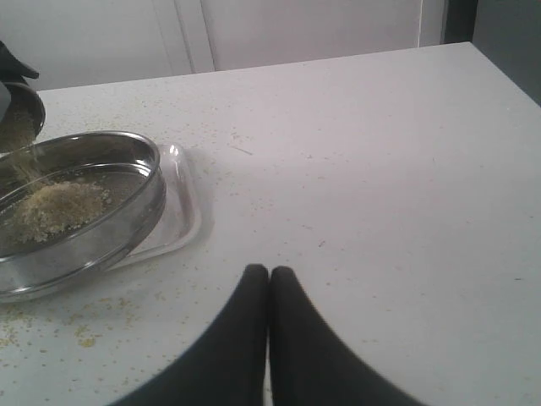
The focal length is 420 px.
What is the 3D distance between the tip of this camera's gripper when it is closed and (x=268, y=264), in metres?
0.23

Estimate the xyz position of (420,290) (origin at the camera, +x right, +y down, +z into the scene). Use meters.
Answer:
(0.111, 0.076, 0.306)

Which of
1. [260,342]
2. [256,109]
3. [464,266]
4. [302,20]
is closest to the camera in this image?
[260,342]

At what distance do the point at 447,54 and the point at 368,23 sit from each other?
16.48 inches

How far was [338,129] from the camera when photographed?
1.643 ft

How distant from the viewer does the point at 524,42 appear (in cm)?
76.8

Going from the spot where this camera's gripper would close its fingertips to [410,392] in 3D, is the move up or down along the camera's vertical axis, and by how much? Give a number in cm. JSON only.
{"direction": "down", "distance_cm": 9.1}

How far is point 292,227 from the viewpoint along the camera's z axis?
0.38 m

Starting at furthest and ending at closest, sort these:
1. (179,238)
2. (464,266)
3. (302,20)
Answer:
(302,20)
(179,238)
(464,266)

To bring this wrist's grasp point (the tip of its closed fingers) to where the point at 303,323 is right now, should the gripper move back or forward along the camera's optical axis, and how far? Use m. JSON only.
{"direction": "back", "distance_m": 0.035}

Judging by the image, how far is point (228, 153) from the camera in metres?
0.49

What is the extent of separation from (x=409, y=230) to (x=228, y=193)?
0.589 ft

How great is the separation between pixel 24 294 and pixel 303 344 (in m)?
0.32

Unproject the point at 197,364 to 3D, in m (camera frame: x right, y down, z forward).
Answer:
(-0.012, 0.029, 0.069)

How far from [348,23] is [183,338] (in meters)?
0.89

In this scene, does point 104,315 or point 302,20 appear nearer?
point 104,315

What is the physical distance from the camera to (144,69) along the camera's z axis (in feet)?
3.42

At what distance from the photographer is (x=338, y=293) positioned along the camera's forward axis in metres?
0.31

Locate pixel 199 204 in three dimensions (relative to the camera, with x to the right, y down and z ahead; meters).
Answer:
(-0.071, 0.018, 0.420)

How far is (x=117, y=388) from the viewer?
0.911 feet

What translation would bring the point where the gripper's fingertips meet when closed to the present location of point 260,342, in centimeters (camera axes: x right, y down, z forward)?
(-0.1, -0.1, -3.7)

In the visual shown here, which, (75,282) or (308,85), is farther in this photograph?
(308,85)

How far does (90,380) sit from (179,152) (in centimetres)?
26.4

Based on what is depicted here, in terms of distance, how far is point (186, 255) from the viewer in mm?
366

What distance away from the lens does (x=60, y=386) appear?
28.4 cm

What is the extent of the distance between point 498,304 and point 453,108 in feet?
0.93

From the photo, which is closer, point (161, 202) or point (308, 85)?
point (161, 202)
